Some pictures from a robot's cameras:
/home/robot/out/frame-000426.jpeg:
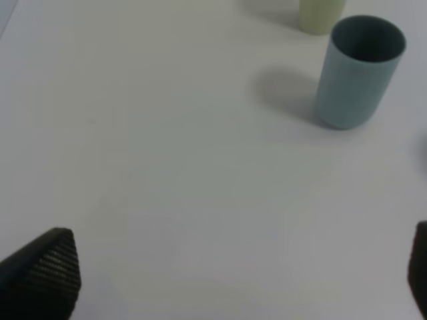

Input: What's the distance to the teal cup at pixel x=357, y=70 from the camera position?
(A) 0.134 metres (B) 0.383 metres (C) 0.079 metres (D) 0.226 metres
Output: B
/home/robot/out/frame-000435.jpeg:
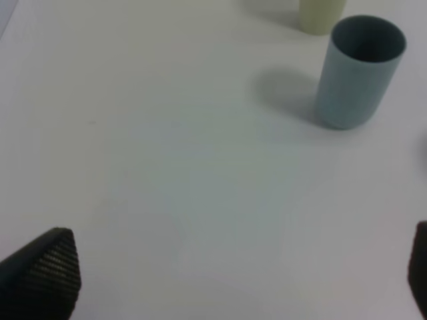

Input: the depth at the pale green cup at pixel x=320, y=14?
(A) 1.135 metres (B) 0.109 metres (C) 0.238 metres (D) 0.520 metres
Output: D
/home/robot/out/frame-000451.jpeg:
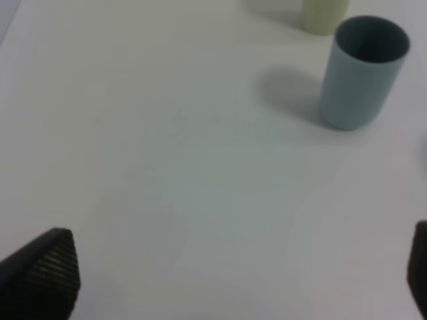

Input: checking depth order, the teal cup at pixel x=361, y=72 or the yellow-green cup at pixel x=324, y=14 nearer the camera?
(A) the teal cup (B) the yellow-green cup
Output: A
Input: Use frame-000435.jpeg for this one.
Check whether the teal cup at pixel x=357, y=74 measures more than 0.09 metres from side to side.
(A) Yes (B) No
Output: B
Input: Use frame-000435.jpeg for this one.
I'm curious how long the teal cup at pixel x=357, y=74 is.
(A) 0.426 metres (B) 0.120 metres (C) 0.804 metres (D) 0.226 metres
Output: B
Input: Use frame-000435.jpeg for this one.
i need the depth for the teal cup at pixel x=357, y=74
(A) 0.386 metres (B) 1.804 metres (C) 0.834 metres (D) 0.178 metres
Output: A
